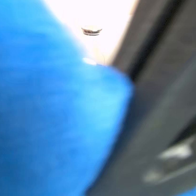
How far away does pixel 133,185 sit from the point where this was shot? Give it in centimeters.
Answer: 4.3
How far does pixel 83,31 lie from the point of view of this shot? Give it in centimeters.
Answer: 51.1
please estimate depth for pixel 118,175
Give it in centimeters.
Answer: 4.0
